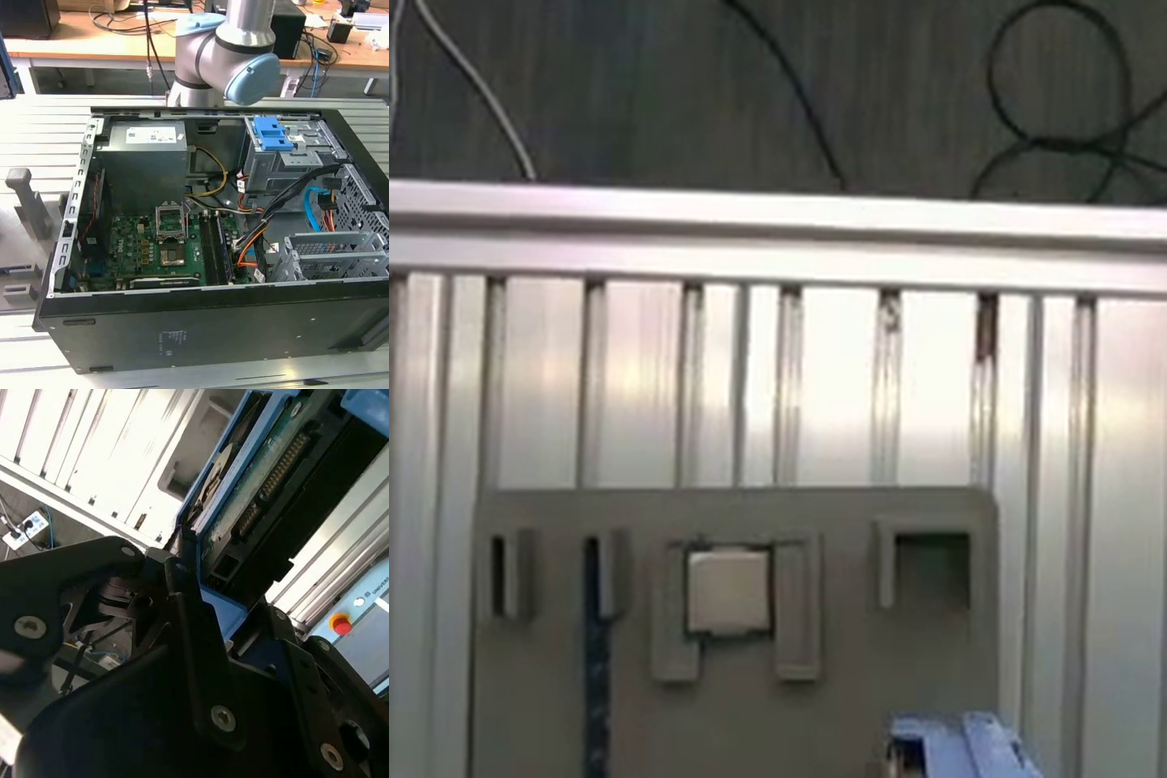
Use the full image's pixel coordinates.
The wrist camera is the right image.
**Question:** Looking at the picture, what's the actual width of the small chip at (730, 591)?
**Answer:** 3.2 centimetres.

